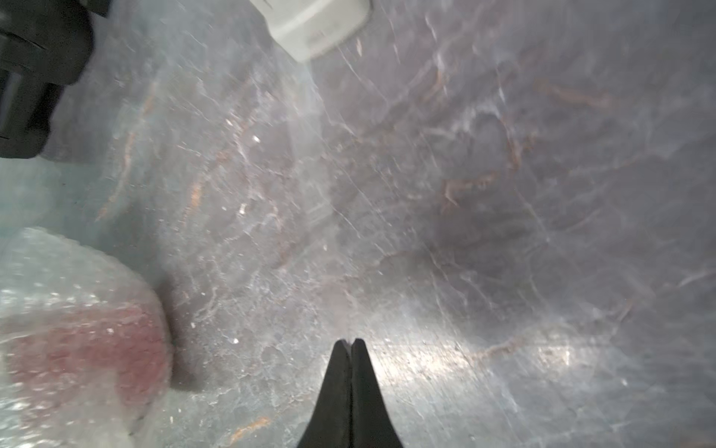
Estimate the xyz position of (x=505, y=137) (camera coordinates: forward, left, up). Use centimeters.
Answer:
(11.1, -6.8, 3.3)

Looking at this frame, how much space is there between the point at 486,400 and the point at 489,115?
123 millimetres

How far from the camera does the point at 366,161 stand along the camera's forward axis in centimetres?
14.2

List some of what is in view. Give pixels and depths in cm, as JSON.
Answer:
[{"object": "mug", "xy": [88, 349], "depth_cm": 17.4}]

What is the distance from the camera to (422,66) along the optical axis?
0.417ft

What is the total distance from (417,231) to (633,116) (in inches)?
3.55

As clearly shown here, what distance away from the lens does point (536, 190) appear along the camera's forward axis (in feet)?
0.35

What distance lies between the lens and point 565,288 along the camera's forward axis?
10.3cm

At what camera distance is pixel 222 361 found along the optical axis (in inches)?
8.03

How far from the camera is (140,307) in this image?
20.8cm

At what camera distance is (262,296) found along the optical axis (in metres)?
0.18

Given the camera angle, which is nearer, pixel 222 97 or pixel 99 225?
pixel 222 97

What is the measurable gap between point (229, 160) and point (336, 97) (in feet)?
0.33

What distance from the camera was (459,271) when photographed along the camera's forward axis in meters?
0.12

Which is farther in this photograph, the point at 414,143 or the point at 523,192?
the point at 414,143

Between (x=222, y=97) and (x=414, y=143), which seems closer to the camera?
(x=414, y=143)

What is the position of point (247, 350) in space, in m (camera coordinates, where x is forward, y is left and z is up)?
(0.191, 0.080, -0.094)
